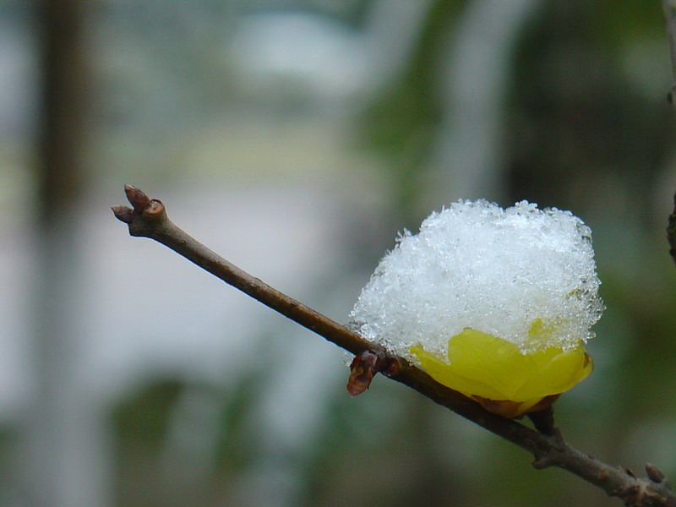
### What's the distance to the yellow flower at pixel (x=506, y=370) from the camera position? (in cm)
Approx. 11.8 centimetres

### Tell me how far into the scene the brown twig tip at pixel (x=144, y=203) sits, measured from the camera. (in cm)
Approx. 11.1 centimetres

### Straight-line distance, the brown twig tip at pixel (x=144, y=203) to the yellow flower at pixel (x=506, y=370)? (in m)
Approx. 0.042 metres

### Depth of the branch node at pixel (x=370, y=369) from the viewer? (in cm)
Approx. 11.7 centimetres

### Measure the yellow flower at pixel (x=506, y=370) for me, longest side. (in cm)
Approx. 1.8 centimetres

